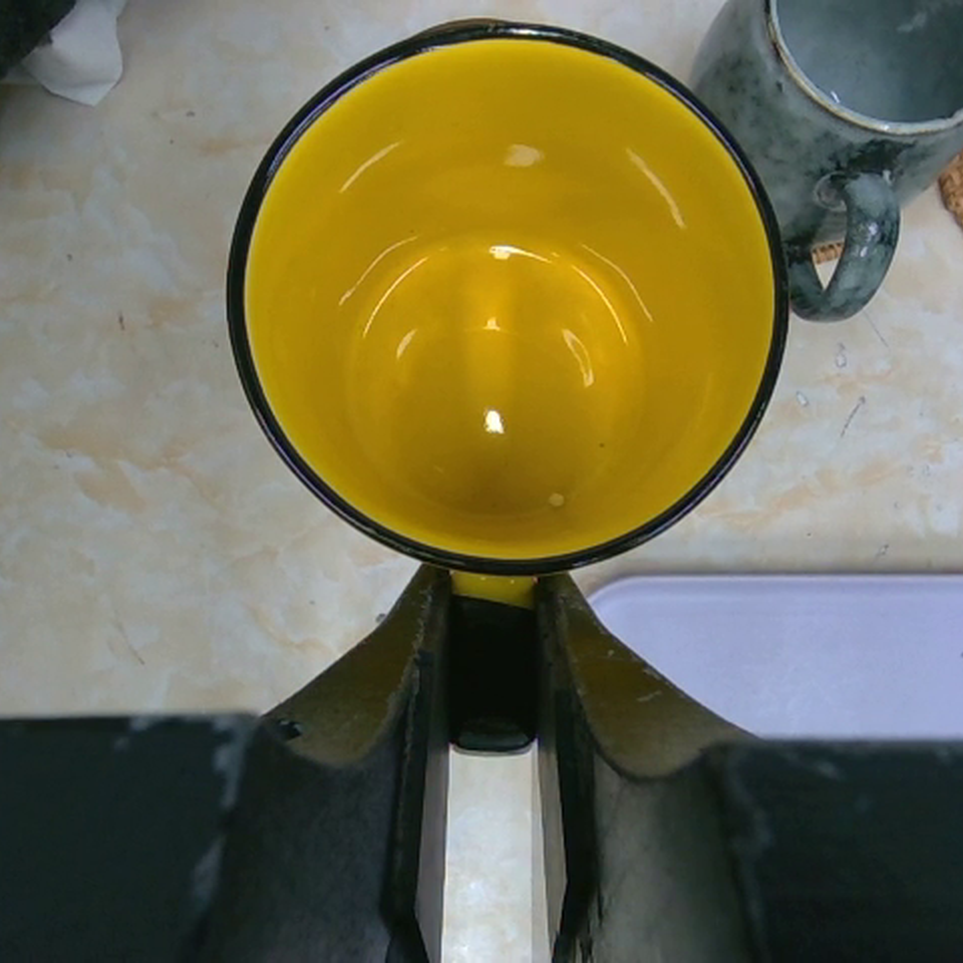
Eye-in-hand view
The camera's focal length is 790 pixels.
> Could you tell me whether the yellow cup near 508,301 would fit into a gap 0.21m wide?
yep
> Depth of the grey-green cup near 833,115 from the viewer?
around 0.233m
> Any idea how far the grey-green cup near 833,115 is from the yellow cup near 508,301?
around 0.135m
